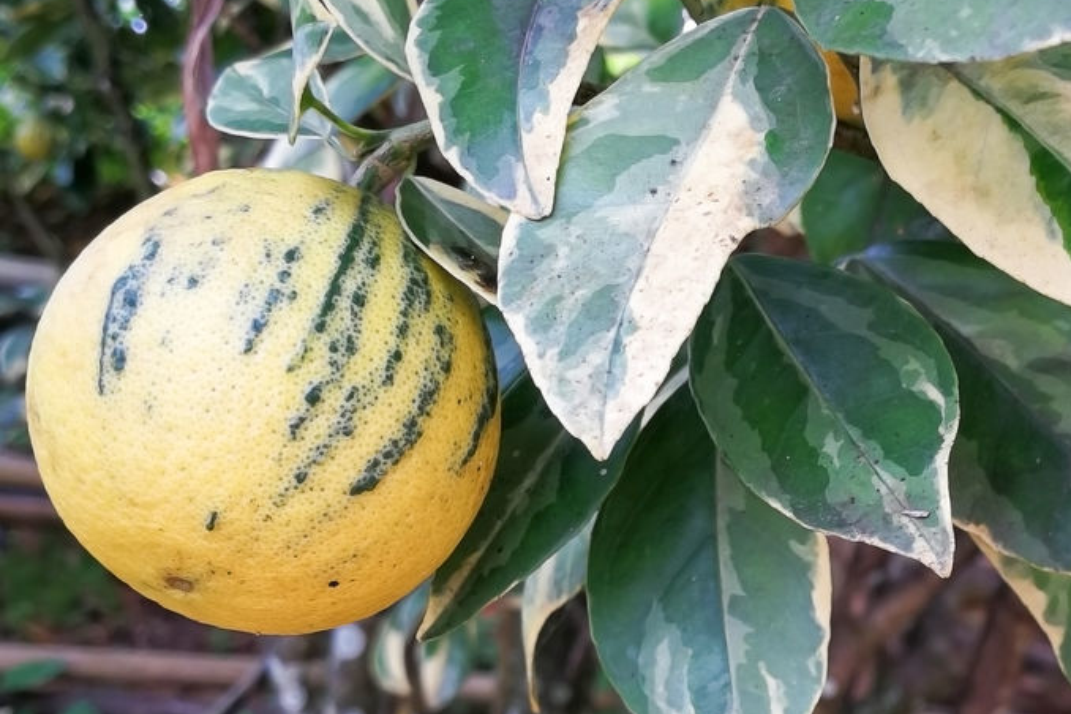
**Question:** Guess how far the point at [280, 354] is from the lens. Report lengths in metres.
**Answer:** About 0.309 m

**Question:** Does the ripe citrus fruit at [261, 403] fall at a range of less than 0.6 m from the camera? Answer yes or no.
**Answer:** Yes

